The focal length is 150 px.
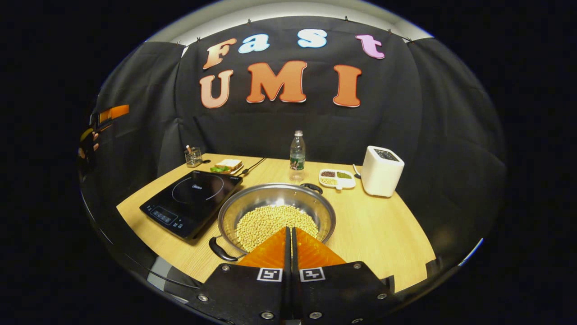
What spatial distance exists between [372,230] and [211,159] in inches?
33.00

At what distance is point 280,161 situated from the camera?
771 mm

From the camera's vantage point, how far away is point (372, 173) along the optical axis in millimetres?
439

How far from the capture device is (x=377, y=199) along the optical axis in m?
0.446

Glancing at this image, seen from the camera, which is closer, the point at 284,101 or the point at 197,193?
the point at 197,193

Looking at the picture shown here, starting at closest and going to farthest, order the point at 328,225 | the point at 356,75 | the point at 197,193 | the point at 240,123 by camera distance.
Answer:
the point at 328,225 → the point at 197,193 → the point at 356,75 → the point at 240,123

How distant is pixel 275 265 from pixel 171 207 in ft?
1.323

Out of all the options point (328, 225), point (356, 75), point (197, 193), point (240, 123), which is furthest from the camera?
point (240, 123)

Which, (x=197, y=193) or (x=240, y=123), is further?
(x=240, y=123)

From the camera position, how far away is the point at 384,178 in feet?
1.373

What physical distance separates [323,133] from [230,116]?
0.583 metres

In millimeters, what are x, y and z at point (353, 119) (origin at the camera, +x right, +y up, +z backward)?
(344, 289, -740)

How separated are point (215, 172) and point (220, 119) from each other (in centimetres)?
47.8

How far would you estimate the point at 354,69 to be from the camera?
600mm

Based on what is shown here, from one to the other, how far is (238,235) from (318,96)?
2.589ft

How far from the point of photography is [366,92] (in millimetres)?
652

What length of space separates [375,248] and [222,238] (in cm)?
37.2

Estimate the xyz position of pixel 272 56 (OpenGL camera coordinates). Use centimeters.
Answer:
(-12.1, 72.4, -62.4)

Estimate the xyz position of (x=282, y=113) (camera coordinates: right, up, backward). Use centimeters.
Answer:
(-5.9, 32.5, -78.0)

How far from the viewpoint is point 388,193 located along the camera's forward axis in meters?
0.432

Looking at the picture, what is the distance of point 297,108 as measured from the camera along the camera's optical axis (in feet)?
2.489

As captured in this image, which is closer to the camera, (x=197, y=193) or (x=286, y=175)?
(x=197, y=193)

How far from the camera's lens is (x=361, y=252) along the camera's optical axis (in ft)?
0.823
